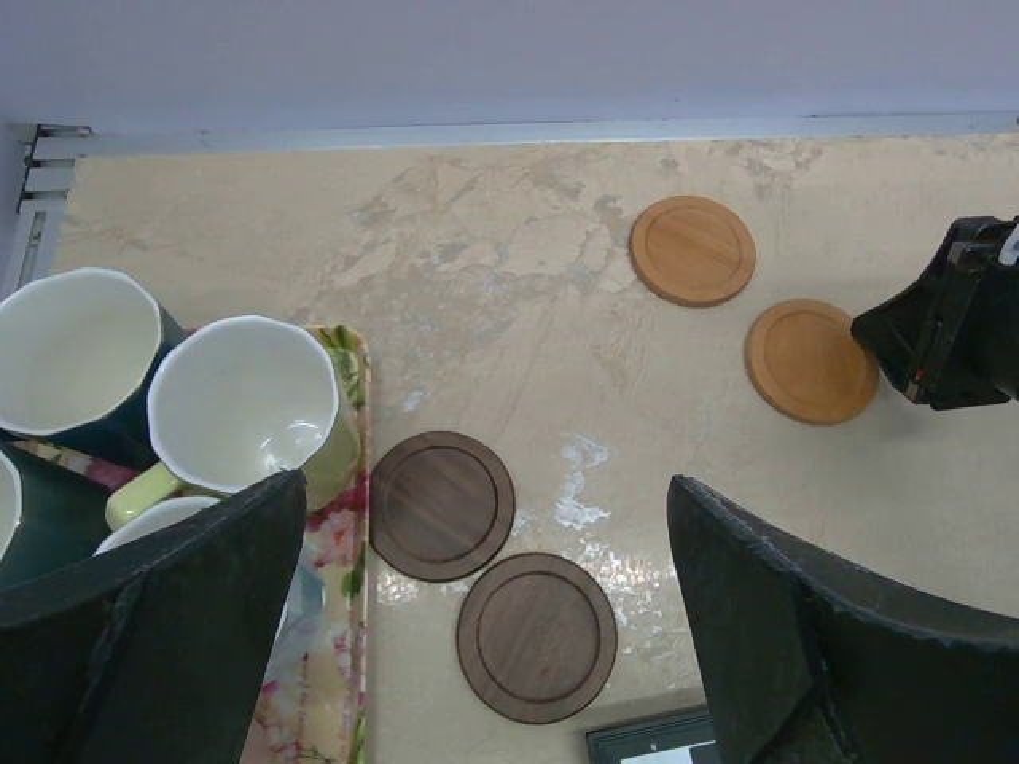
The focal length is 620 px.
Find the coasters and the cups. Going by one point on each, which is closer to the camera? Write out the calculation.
Coasters: at (693, 250), depth ≈ 44.2 cm
Cups: at (247, 406), depth ≈ 32.7 cm
Compare the depths: 32.7 < 44.2
Closer to the camera: cups
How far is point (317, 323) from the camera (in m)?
0.414
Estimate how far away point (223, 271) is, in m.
0.426
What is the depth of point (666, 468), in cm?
38.9
